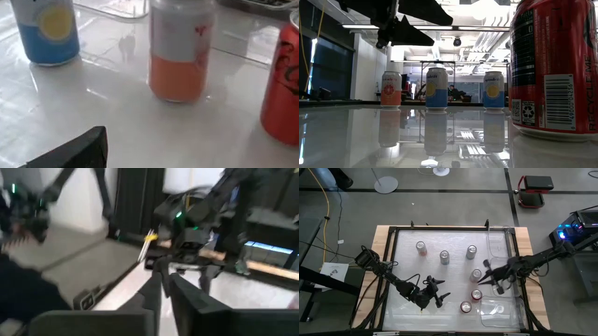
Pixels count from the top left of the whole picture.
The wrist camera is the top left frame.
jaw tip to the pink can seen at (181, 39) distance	19 centimetres
